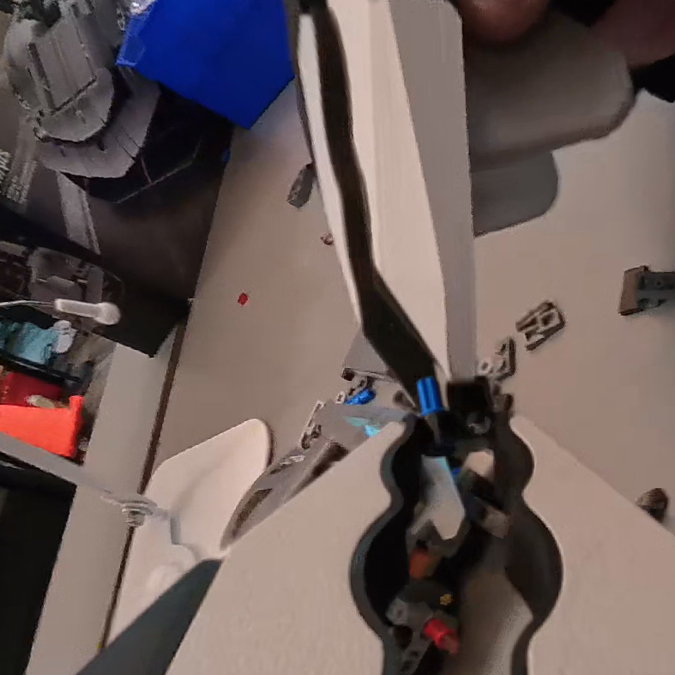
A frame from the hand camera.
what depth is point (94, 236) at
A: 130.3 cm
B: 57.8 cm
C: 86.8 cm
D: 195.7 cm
B

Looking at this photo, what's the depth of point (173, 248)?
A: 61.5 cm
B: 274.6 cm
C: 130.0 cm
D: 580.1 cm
A

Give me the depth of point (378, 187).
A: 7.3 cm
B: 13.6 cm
B

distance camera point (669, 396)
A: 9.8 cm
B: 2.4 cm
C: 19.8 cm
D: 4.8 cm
C

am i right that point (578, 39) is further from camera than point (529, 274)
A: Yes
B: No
B

